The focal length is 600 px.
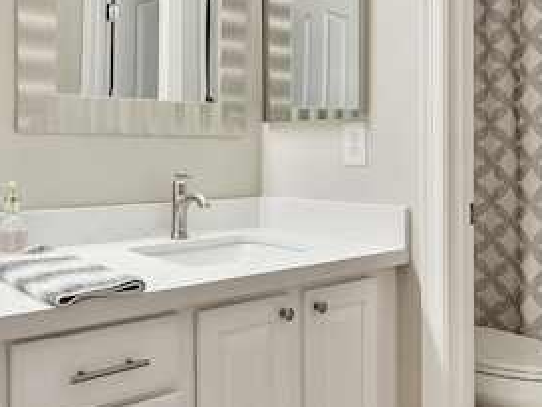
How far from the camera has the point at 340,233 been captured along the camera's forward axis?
1795mm

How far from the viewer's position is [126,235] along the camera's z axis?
1.68m

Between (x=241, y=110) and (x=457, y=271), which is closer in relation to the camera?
(x=457, y=271)

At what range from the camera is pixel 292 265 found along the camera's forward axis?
1382 mm

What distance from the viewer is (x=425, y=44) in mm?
1563

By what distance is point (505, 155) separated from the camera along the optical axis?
250 centimetres

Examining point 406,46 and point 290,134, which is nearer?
point 406,46

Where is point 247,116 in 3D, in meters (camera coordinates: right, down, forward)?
(-0.09, -0.29, 1.98)

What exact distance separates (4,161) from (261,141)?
88 centimetres

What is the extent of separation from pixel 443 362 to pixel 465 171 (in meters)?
0.48

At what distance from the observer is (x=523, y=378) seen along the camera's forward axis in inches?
77.0

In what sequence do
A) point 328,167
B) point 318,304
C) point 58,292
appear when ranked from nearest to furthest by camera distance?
point 58,292 < point 318,304 < point 328,167

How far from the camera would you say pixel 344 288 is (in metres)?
1.52

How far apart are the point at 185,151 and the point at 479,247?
1.39 metres

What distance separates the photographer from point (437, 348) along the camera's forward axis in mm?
1623

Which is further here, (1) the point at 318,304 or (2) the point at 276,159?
(2) the point at 276,159

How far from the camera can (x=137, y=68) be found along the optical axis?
1690 mm

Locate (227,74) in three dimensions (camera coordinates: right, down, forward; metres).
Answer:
(-0.15, -0.42, 1.91)

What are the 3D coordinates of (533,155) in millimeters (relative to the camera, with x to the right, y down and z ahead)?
(975, -191, 2427)

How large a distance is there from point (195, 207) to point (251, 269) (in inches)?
22.2

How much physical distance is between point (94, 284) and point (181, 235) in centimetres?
69

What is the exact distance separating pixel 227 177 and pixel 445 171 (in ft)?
2.28

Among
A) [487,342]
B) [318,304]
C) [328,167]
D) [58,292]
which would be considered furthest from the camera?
[487,342]
